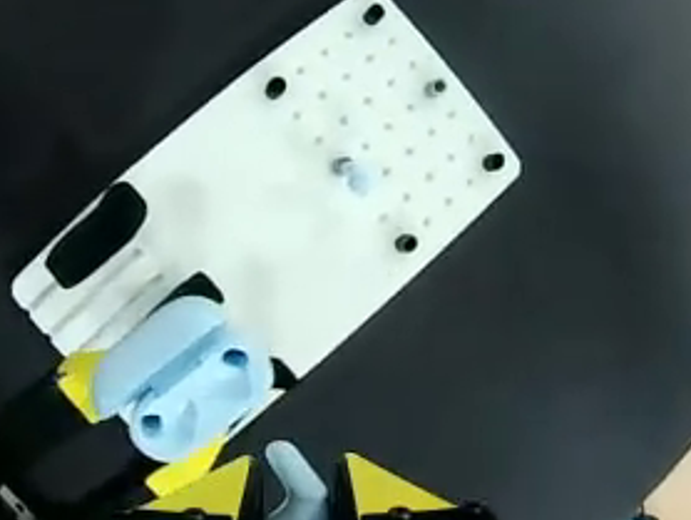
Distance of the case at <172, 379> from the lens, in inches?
5.8 inches
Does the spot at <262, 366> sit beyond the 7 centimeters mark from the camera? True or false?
True
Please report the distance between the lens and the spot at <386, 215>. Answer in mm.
316 millimeters
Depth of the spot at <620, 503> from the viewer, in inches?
15.4 inches
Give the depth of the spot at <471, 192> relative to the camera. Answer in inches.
12.9 inches
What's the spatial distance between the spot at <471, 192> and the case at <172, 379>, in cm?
23.8 centimeters
